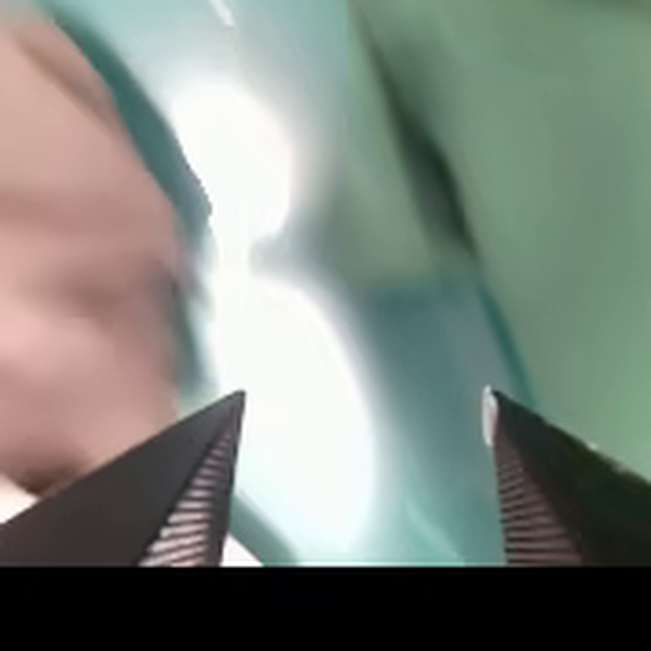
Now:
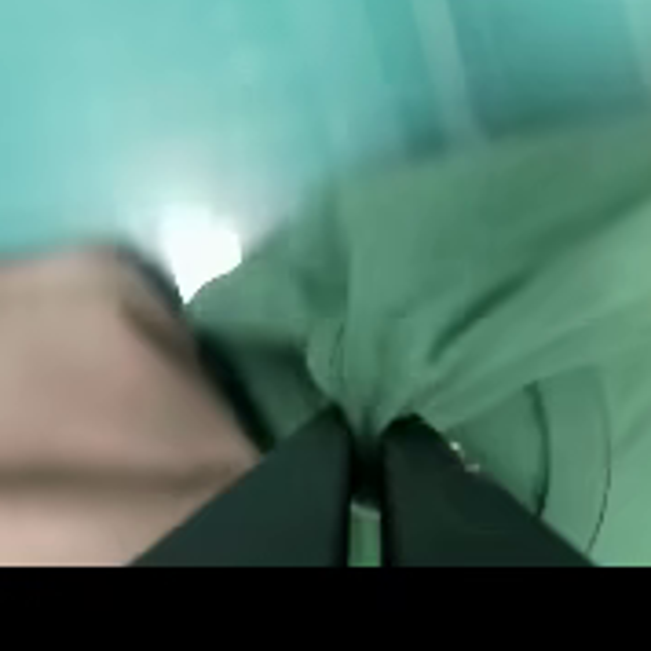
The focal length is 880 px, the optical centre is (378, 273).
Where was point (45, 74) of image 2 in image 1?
out of view
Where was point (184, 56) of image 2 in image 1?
out of view
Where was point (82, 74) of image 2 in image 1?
out of view
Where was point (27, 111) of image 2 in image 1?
out of view
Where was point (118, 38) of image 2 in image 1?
out of view
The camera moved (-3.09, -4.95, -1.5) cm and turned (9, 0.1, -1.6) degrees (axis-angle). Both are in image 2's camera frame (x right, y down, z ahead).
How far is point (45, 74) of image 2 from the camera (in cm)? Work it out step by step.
In image 1: out of view, so can't triangulate
Depth ~ 27.9 cm
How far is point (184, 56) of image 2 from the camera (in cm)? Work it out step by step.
In image 1: out of view, so can't triangulate
Depth ~ 27.9 cm
